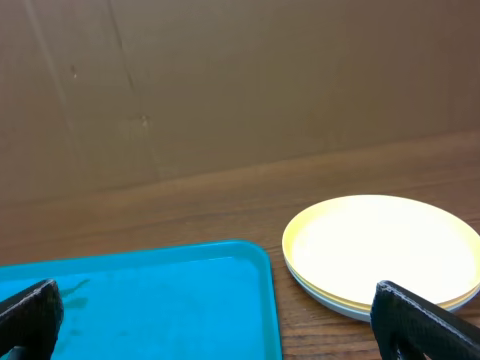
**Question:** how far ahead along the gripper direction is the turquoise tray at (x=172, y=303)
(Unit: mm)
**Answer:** 185 mm.

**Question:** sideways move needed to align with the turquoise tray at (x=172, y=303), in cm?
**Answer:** Left 4.6 cm.

